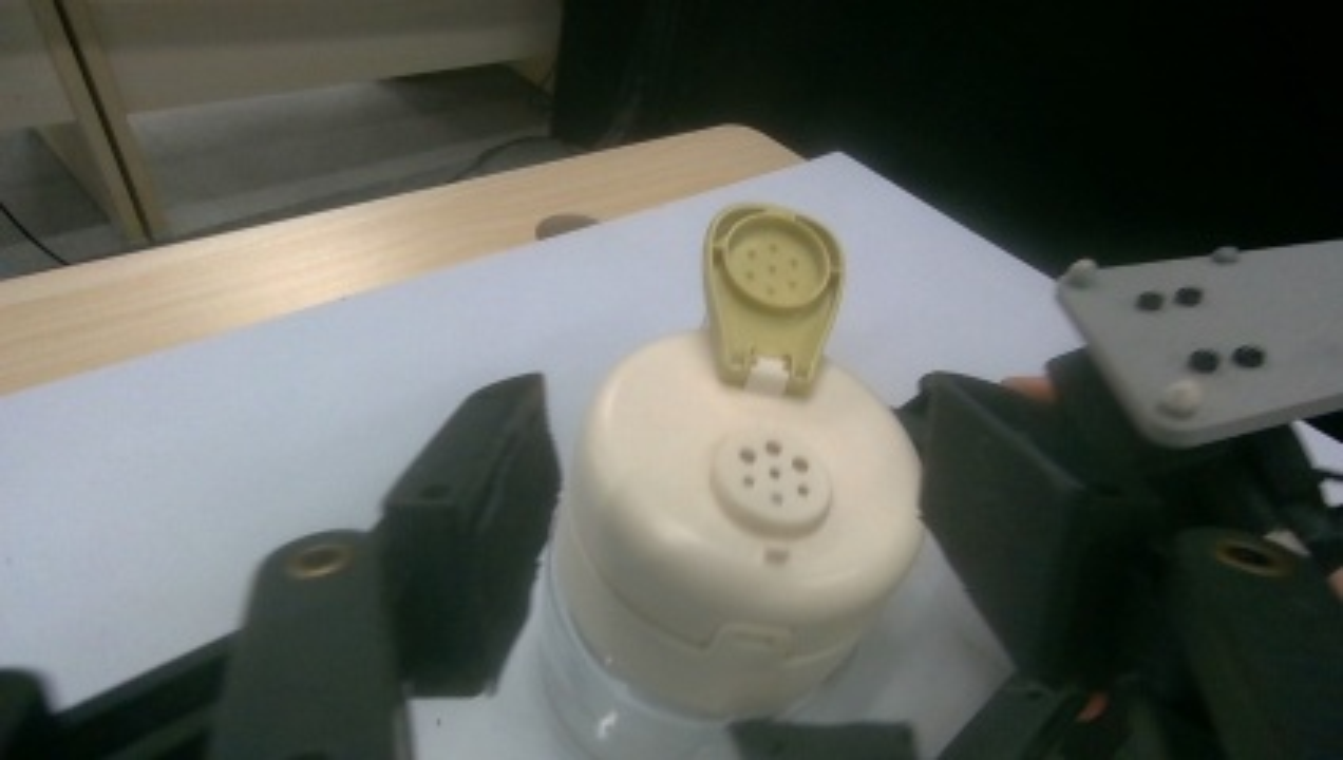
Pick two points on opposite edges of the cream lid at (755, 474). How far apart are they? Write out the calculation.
Real size ≈ 7.1 cm
Opposite edges: (612, 377), (900, 573)
Apparent size = √((900 − 612)² + (573 − 377)²) = 348 px
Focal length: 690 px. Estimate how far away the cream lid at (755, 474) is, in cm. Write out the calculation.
Distance = focal length × real size / apparent size = 690 × 7.1 / 348 = 14.1 cm
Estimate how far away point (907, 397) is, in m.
0.35
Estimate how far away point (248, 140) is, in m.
1.53
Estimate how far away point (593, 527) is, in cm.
13.6
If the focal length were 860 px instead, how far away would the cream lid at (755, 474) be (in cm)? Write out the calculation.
Distance = focal length × real size / apparent size = 860 × 7.1 / 348 = 17.5 cm
